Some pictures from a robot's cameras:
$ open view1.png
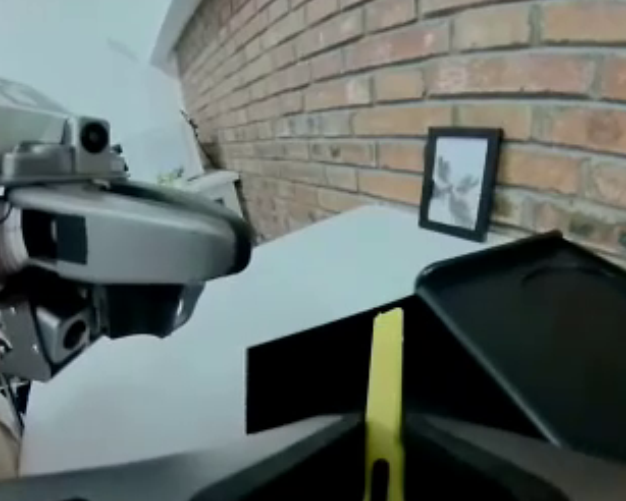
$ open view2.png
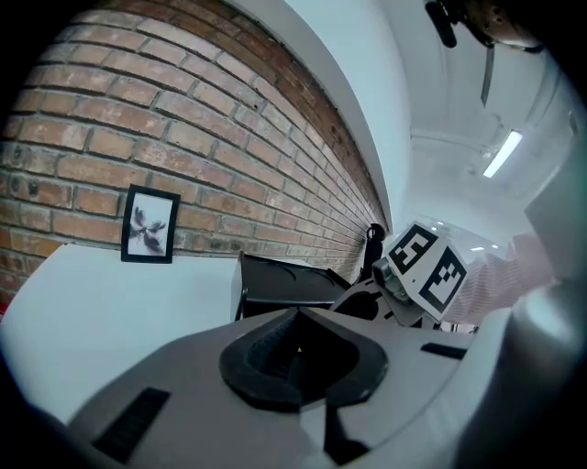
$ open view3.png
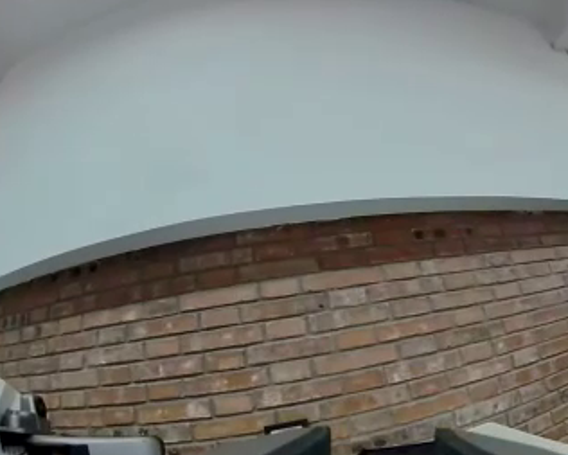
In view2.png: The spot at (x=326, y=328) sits 7.6 centimetres from the camera.
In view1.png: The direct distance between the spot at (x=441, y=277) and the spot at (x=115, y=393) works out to 32.5 centimetres.
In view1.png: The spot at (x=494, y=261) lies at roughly 19.1 centimetres from the camera.
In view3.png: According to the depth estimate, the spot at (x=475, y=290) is 67.7 centimetres from the camera.
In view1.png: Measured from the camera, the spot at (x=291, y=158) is 83.9 centimetres away.
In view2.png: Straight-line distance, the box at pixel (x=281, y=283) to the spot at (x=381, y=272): 15.6 centimetres.
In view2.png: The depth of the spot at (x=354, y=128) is 52.3 centimetres.
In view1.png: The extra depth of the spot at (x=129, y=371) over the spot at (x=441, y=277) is 11.8 centimetres.
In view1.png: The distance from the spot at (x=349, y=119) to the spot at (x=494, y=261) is 47.5 centimetres.
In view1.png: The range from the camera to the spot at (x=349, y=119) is 58.0 centimetres.
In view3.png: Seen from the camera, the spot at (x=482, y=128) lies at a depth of 81.6 centimetres.
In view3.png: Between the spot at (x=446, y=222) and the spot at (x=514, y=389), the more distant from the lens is the spot at (x=446, y=222).
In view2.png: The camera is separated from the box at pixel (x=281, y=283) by 23.0 centimetres.
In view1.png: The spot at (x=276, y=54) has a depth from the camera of 73.1 centimetres.
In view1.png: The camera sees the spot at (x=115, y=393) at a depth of 27.9 centimetres.
